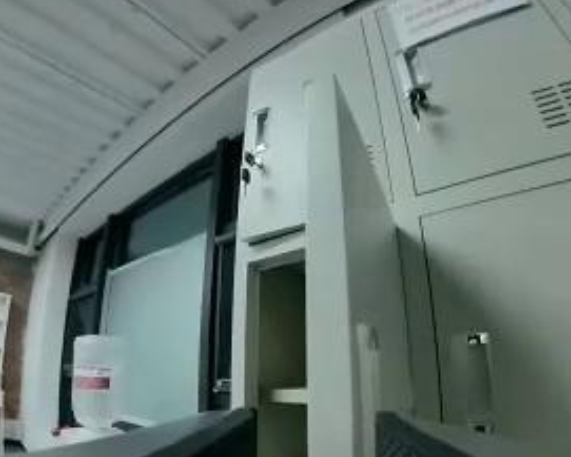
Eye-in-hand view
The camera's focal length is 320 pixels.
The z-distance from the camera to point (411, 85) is 43.5 cm.
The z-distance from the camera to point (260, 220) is 52.6 cm.
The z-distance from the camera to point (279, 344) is 52.8 cm.
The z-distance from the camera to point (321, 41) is 61.0 cm.
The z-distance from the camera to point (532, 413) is 22.0 cm.
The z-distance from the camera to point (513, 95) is 33.4 cm.
